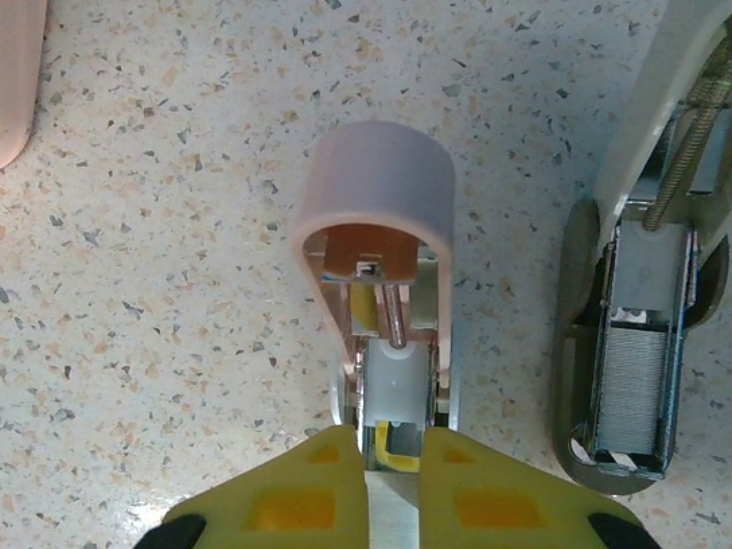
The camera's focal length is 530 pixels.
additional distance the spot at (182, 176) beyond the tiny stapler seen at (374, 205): 7.9 centimetres.
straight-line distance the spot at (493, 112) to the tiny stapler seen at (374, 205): 7.9 centimetres.
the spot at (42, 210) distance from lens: 15.1 centimetres.
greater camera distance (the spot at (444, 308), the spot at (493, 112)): The spot at (493, 112).
